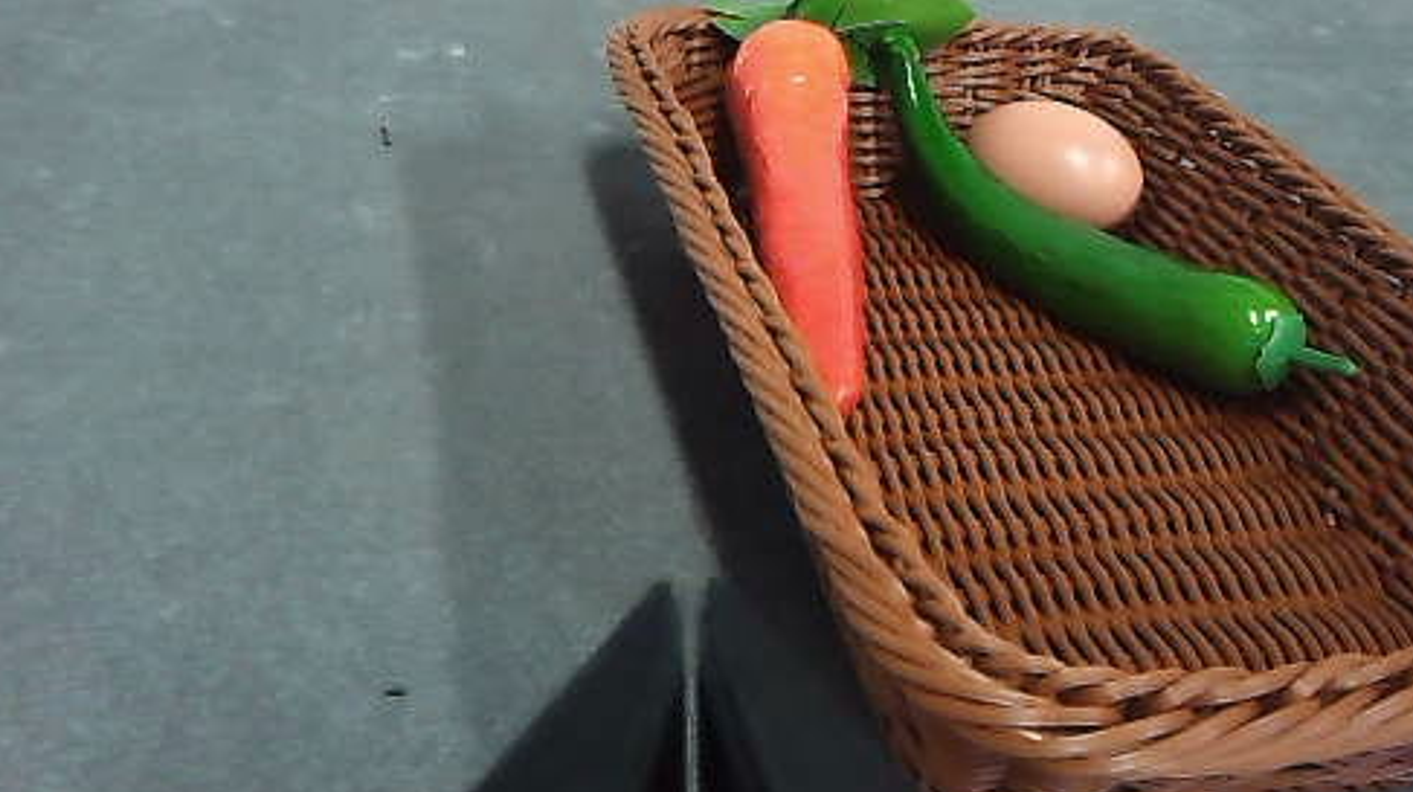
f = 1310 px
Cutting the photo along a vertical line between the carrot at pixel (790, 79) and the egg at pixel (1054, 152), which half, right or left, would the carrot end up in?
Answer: Left
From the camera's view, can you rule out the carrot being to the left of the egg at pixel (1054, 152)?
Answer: No
